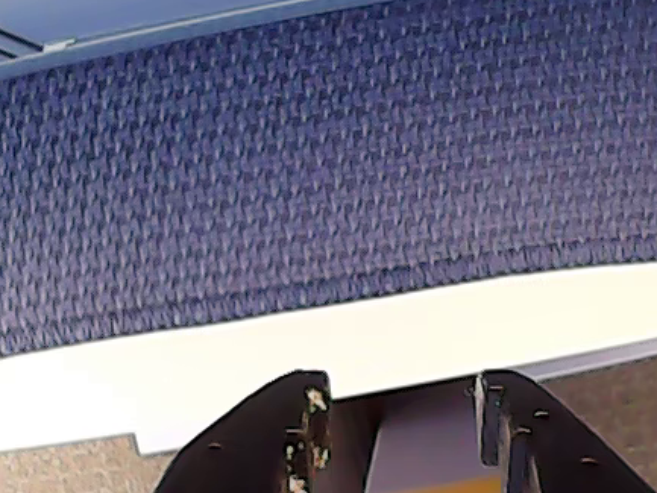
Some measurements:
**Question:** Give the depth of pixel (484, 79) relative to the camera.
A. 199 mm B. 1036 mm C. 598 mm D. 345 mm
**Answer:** D

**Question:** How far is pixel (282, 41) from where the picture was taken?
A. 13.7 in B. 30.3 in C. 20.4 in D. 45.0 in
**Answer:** A

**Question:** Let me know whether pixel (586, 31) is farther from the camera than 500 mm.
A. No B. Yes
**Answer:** A

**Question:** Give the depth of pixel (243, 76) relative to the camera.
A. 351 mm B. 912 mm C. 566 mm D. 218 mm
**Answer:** A

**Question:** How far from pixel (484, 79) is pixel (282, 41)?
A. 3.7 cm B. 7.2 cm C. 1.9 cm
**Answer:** B

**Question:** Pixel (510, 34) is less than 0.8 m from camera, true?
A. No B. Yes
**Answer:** B

